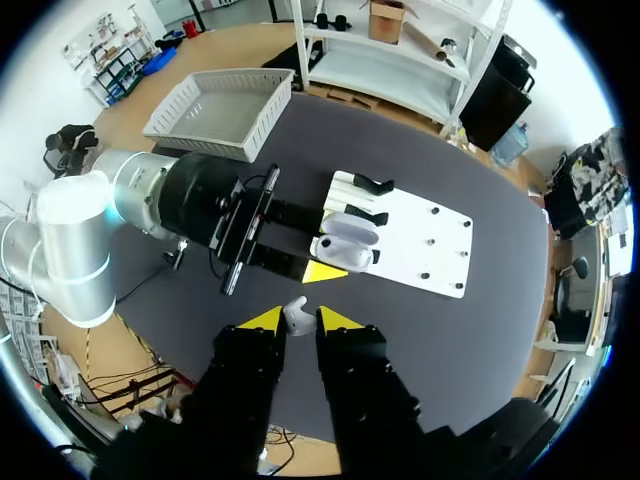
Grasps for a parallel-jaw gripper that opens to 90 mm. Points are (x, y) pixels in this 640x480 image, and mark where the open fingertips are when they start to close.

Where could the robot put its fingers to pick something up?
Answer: [[300, 295], [325, 203]]

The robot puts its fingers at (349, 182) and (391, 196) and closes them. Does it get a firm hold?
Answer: Yes

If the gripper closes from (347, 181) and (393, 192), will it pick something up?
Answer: Yes

